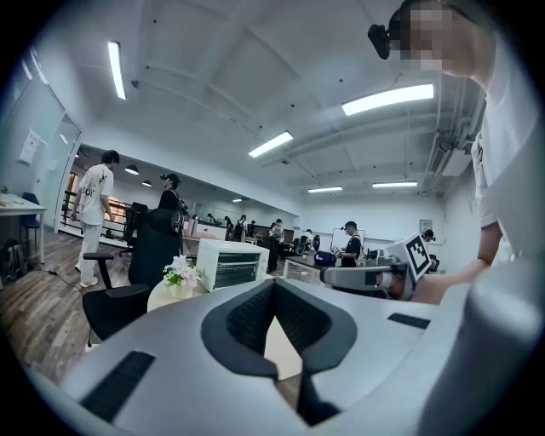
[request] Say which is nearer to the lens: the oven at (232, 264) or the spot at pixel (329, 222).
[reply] The oven at (232, 264) is the nearer one.
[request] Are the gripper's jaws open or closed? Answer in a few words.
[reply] They are open.
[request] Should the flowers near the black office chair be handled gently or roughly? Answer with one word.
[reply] Gently
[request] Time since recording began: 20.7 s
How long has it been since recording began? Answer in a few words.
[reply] 20.7 seconds
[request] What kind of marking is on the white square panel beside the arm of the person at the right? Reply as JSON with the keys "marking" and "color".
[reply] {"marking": "square fiducial-style marker", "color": "black"}
